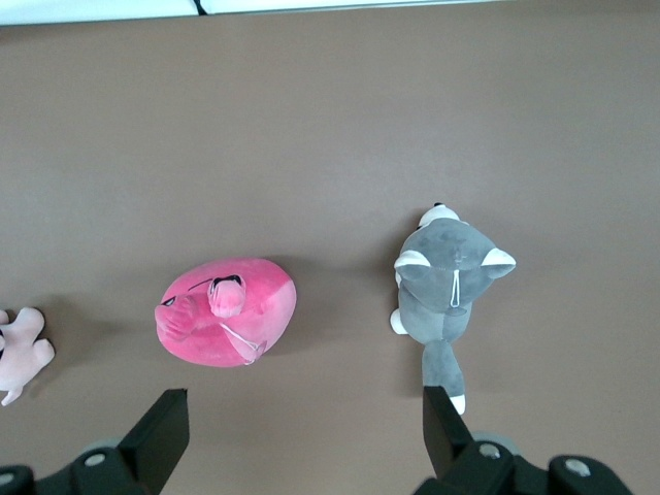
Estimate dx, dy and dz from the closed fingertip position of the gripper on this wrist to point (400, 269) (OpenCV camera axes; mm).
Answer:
(91, -36, 305)

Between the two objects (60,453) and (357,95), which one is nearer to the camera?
(357,95)

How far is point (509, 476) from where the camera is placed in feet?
0.314

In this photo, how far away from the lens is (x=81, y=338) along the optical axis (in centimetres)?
63.7

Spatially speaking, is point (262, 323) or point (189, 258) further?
point (189, 258)

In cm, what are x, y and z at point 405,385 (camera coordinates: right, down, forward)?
(11.6, 21.5, 62.9)

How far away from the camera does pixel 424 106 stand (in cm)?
59.3

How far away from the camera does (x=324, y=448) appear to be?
642 mm

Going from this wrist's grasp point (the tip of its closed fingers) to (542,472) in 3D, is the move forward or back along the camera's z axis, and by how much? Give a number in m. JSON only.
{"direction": "back", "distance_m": 0.061}

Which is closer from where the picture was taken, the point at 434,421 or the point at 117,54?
the point at 434,421

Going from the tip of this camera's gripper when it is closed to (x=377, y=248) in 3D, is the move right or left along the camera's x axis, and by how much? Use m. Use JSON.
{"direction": "right", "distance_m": 0.080}

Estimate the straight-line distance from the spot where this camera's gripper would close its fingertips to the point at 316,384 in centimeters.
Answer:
49.4

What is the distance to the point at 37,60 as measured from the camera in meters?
0.603

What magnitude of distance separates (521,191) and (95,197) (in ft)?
2.149

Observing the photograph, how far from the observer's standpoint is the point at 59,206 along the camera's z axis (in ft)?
2.036

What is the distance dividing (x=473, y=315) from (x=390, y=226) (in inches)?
7.45

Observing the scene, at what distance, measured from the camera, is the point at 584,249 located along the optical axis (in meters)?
0.604

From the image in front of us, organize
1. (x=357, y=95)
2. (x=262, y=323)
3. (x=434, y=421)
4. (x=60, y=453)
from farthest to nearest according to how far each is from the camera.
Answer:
(x=60, y=453)
(x=357, y=95)
(x=262, y=323)
(x=434, y=421)

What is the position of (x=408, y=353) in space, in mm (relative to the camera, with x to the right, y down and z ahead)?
(120, 163, 625)

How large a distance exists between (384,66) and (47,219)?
57.2 cm

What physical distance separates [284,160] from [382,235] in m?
0.188

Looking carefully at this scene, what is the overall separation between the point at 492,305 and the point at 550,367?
0.446 ft

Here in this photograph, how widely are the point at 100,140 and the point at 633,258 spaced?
0.837 meters

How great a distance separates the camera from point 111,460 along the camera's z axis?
0.340 ft

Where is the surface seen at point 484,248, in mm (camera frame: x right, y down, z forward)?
(176, -1, 464)

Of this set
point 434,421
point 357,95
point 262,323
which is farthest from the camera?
point 357,95

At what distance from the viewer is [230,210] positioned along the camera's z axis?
61.4cm
